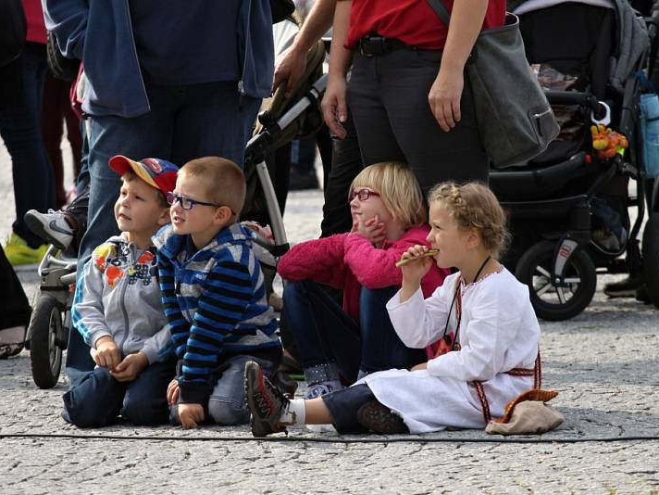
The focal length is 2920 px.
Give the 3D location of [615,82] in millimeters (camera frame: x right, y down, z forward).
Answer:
(1242, -716, 12663)

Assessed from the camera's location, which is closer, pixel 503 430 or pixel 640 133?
pixel 503 430

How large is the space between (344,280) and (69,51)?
111 centimetres

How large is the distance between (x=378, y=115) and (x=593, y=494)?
2.36 meters

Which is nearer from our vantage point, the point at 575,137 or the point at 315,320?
the point at 315,320

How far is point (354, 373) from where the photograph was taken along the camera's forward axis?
29.5 feet

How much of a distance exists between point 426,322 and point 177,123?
128 centimetres

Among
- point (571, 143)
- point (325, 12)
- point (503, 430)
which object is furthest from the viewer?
point (571, 143)

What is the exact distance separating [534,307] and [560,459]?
4.99 meters

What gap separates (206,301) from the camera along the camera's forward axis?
855cm

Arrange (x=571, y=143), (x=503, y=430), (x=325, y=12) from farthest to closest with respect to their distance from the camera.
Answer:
1. (x=571, y=143)
2. (x=325, y=12)
3. (x=503, y=430)

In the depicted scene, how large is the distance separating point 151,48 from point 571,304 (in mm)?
4070

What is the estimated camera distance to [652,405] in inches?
351

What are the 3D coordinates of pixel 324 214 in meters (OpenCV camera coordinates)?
(-0.02, -0.11, 10.03)

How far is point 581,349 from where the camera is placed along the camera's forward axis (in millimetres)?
11232

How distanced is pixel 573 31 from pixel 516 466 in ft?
18.0

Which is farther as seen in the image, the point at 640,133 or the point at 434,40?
the point at 640,133

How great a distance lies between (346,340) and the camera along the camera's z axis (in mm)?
8907

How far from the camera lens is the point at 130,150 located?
9.04 meters

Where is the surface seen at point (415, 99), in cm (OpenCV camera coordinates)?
(25, -44, 862)

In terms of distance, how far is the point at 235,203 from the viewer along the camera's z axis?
8.76m

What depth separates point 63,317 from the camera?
429 inches

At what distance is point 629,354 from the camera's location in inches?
430
